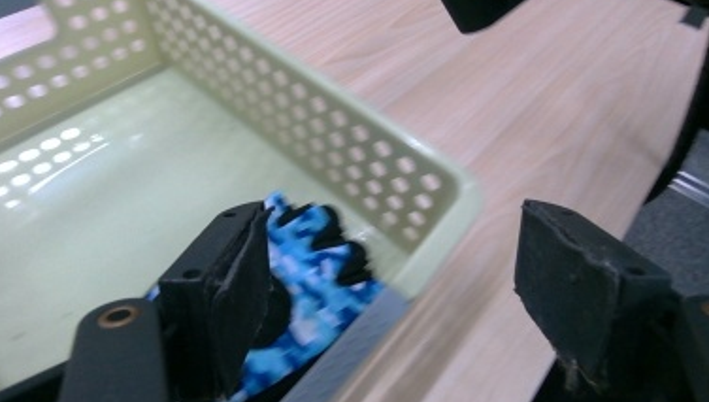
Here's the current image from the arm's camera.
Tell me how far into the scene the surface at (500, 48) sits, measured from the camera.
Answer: 392 millimeters.
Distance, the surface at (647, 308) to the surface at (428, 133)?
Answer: 263 millimeters.
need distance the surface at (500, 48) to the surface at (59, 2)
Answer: 355 millimeters.
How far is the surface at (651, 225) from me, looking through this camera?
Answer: 1202 millimeters.
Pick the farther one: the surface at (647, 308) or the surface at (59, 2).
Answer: The surface at (59, 2).
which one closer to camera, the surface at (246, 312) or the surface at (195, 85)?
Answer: The surface at (246, 312).
